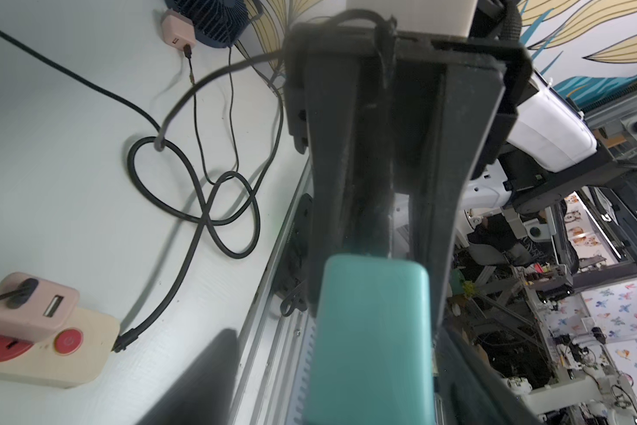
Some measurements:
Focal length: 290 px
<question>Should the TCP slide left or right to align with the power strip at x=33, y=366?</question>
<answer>left</answer>
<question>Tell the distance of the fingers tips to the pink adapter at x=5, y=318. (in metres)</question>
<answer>about 0.208 metres</answer>
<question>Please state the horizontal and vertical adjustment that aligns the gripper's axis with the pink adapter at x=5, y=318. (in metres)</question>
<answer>0.193 metres to the left, 0.059 metres down</answer>
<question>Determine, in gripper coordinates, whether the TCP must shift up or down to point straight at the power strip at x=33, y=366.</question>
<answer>down</answer>
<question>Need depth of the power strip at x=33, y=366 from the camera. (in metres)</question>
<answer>about 0.200 metres</answer>
